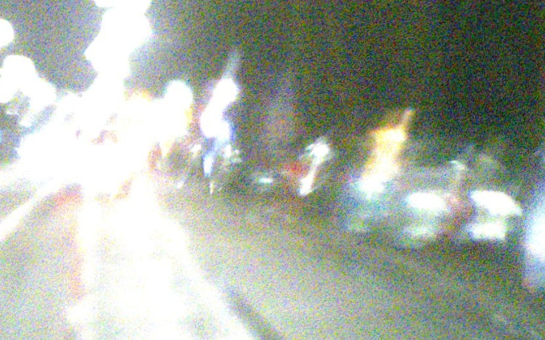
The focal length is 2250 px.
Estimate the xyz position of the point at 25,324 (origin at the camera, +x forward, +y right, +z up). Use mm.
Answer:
(18606, -2050, -1275)

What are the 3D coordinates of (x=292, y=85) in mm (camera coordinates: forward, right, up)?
(74419, 646, 2765)

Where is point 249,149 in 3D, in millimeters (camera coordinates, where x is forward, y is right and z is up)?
(74538, -750, 683)

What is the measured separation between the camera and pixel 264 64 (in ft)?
244

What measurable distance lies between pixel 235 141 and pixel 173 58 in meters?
3.39

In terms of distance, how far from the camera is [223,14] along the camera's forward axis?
244 ft

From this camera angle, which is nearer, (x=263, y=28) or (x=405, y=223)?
(x=405, y=223)

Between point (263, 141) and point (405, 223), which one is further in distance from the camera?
point (263, 141)

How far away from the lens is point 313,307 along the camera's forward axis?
2064cm

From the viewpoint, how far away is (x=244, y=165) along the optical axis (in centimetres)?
7534

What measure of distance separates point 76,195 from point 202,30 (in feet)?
41.3

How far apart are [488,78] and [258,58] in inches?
425

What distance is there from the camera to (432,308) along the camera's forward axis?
70.6 feet

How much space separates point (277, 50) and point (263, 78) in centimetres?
102

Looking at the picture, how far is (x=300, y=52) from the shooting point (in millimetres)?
74376

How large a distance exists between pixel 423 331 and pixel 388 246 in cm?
1307

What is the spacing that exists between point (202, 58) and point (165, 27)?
1.59m

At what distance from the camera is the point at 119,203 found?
6342 cm

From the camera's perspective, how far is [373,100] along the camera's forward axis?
61.5 m

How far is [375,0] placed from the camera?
6122cm
